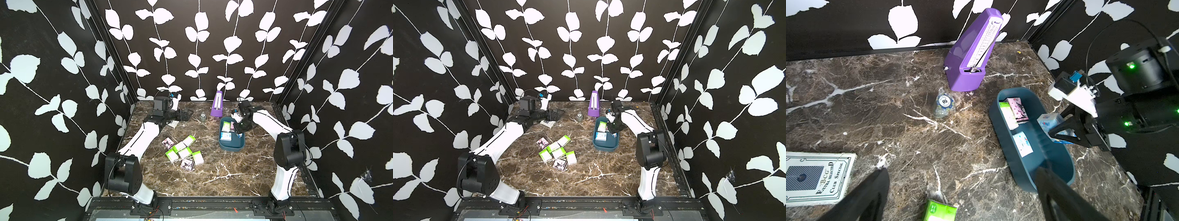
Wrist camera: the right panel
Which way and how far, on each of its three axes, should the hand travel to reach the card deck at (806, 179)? left: 22.8cm; down: 11.2cm; forward: 7.4cm
